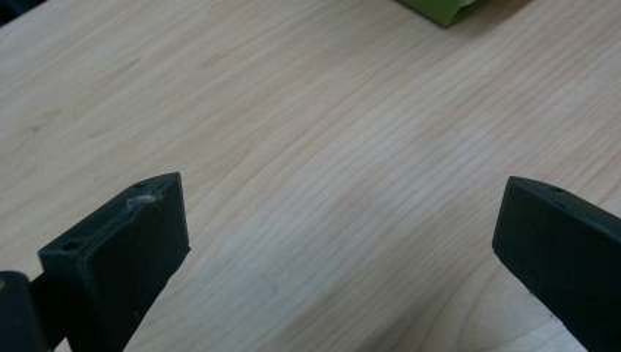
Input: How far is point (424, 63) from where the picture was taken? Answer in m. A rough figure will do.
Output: 0.18 m
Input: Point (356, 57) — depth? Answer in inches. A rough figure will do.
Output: 8 in
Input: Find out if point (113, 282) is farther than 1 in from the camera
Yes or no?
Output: yes
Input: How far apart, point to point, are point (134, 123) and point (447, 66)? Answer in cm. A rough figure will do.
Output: 20 cm
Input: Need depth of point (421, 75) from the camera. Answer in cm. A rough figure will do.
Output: 18 cm
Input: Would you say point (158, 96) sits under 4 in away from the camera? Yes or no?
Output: no
